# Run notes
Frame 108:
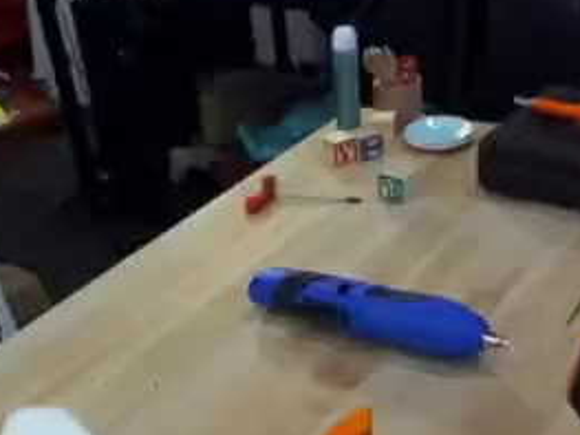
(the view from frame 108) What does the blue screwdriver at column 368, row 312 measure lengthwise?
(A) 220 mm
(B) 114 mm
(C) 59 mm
A
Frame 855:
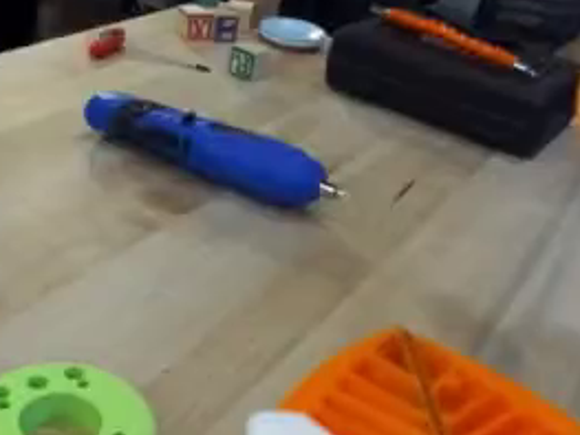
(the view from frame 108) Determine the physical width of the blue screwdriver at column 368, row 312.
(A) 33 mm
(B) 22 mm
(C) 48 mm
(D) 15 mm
C
